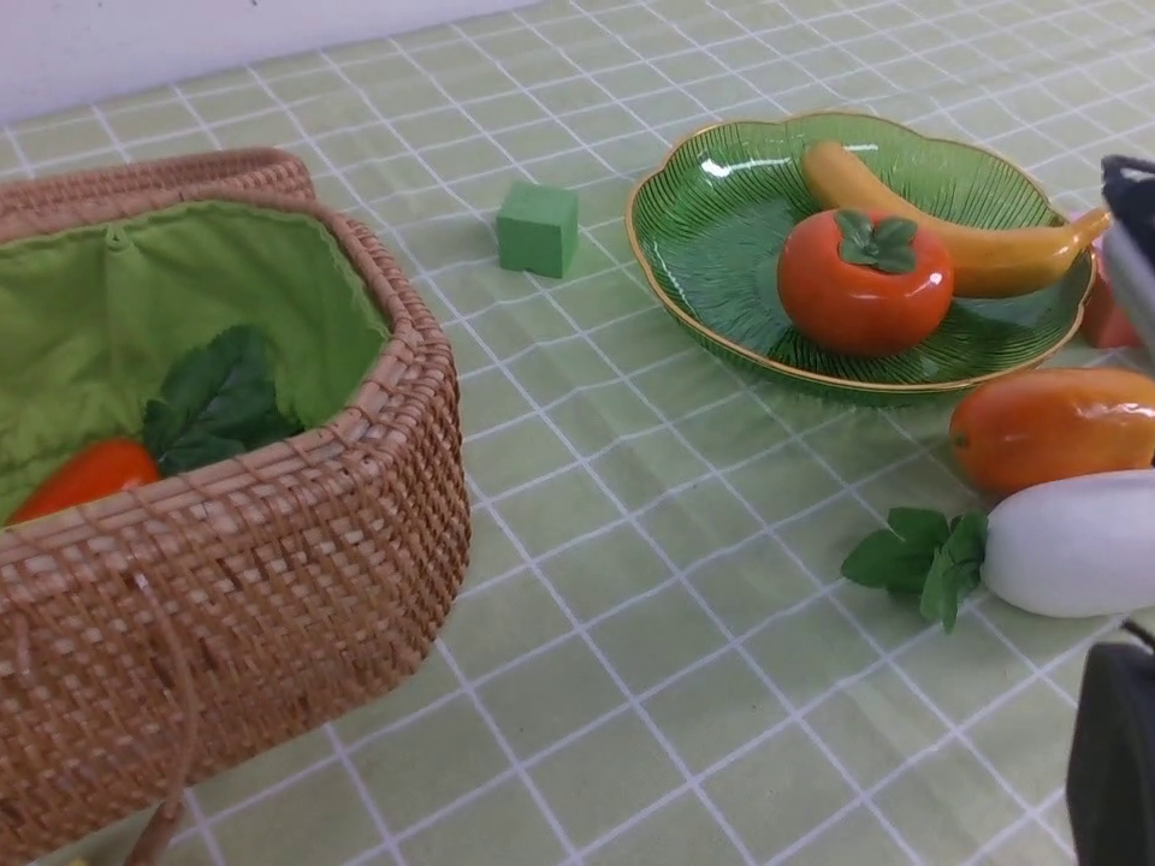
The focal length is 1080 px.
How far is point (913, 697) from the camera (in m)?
0.41
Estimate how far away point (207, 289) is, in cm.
39.7
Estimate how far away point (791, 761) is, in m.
0.38
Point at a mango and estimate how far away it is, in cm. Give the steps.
Location: (1056, 426)
Edges: (1048, 369), (1070, 477)
Span in the image = √((1070 − 1048)² + (477 − 369)²) = 110 px
Actual span ≈ 4.7 cm
Distance from the camera = focal length × actual span ÷ span in the image = 1080 × 4.7 ÷ 110 = 46.1 cm
